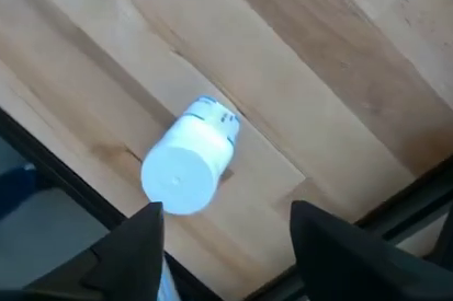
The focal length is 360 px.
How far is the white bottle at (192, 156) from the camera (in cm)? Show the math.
True size ≈ 3.5 cm
Edge pixels: (163, 136), (219, 175)
Size in the image = sqrt((219 - 163)^2 + (175 - 136)^2) = 68 px
Distance from the camera = focal length * true size / size in the image = 360 * 3.5 / 68 = 18.5 cm
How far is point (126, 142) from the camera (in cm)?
27.2
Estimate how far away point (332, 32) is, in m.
0.219
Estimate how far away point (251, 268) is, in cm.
29.6
